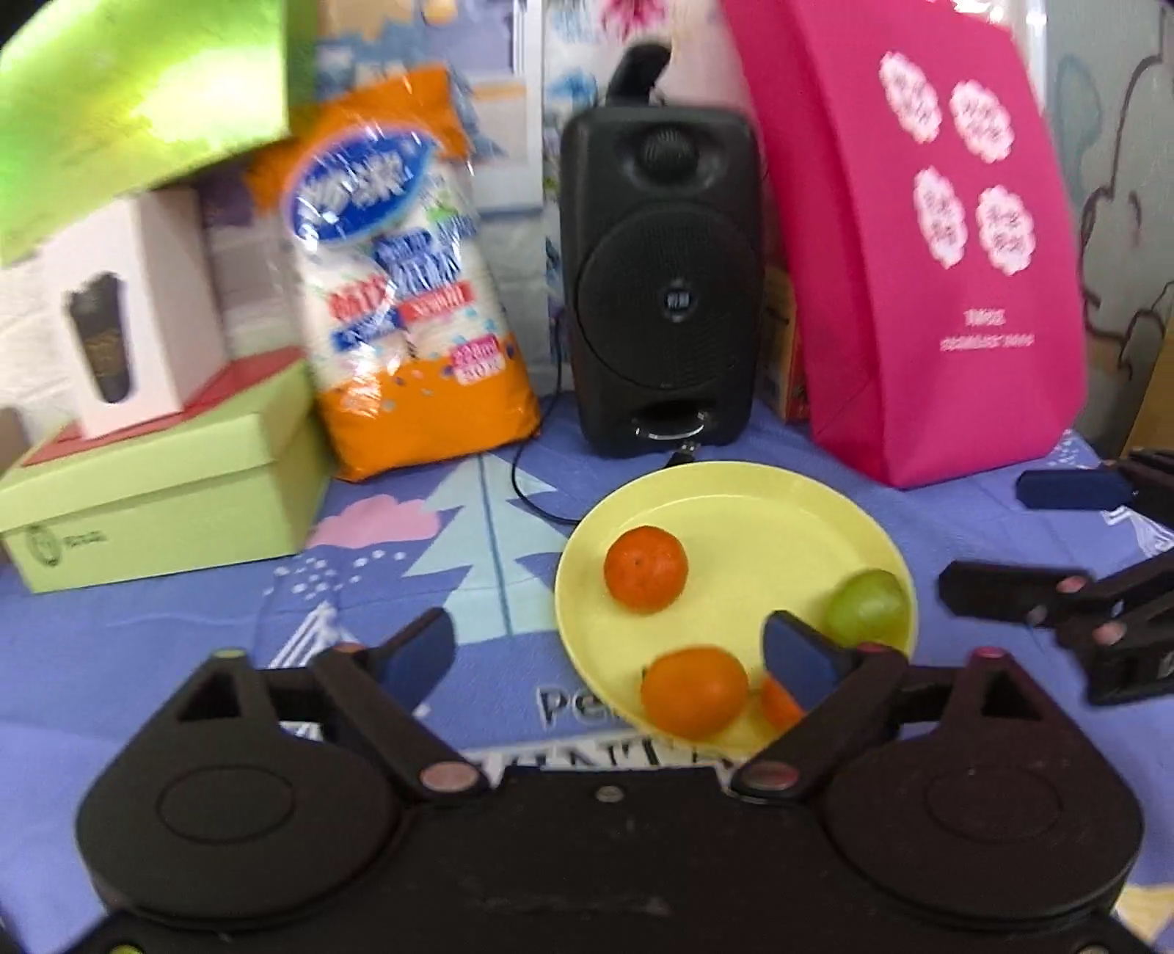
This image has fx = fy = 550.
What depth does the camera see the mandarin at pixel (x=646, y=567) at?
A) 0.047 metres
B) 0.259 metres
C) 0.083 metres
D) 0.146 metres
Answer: B) 0.259 metres
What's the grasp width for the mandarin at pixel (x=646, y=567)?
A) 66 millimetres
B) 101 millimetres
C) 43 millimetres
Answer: C) 43 millimetres
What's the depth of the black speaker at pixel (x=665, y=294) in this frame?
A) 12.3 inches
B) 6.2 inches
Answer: A) 12.3 inches
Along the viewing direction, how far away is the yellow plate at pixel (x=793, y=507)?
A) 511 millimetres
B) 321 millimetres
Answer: B) 321 millimetres
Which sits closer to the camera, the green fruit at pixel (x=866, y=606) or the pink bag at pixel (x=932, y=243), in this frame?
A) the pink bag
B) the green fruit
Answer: B) the green fruit
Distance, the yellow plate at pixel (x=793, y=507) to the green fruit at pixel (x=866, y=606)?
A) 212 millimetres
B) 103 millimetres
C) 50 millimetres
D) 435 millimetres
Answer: B) 103 millimetres
